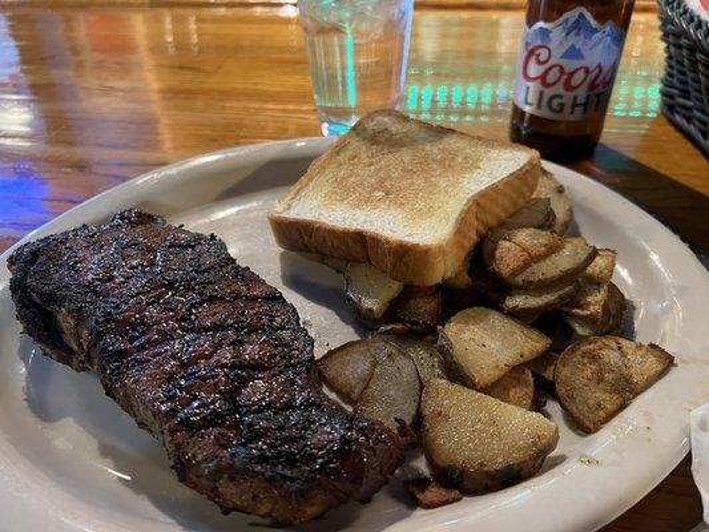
Verify: width of the toasted bread crust > 15 cm? no
Quick check: the beer bottle label wider than 10 cm? no
For my lab report, what is the width of the grilled steak? approximately 8.2 cm
Before I do anything, I need to know how wide the crispy potato piece at x=482, y=438 is. approximately 4.1 cm
So which is further, the toasted bread crust or the crispy potato piece at x=482, y=438? the toasted bread crust
